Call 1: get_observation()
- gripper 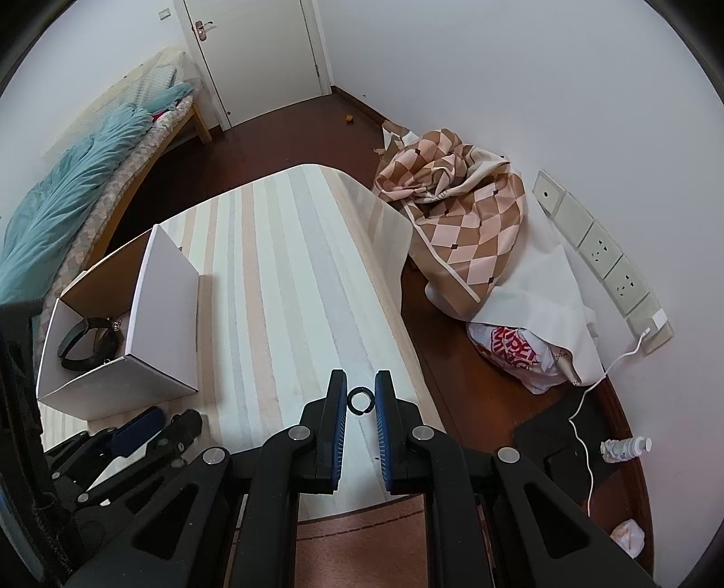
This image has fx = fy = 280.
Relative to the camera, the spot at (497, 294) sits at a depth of 51.3 centimetres.
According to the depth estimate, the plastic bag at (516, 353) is 42.7 centimetres from the camera.
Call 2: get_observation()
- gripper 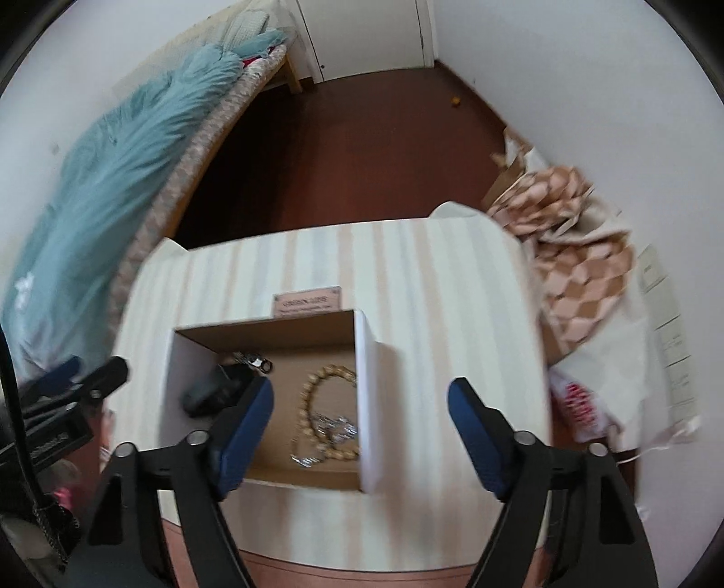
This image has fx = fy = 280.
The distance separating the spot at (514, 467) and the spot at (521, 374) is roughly 18.2 centimetres.
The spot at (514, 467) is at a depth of 6.1 centimetres.
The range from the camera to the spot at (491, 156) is 96.7 centimetres.
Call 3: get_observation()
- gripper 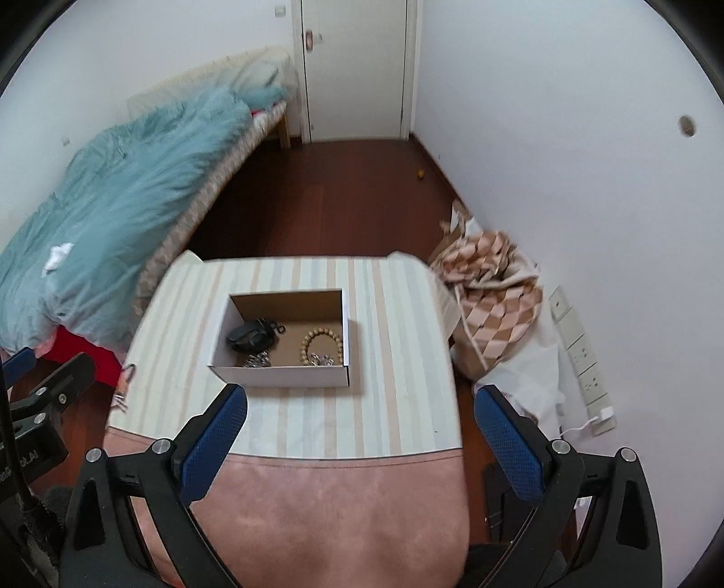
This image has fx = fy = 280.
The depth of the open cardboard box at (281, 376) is 34.4 centimetres.
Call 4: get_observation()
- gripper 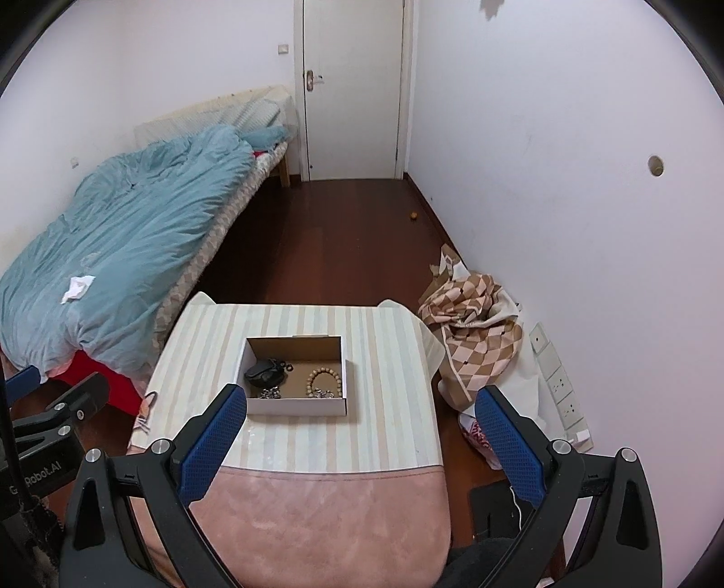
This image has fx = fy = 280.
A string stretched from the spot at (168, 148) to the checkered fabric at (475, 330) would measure 216.7 centimetres.
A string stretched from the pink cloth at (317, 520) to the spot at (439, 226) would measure 171.2 centimetres.
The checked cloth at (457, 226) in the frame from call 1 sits 56.3 centimetres from the camera.
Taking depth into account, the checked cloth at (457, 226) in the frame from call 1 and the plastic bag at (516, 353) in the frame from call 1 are 29.5 centimetres apart.
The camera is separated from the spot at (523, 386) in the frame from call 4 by 76.6 centimetres.
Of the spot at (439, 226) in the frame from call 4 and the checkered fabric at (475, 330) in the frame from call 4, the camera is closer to the checkered fabric at (475, 330) in the frame from call 4.
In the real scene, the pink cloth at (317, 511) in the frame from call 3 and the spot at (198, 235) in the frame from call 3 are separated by 149.5 centimetres, point to point.
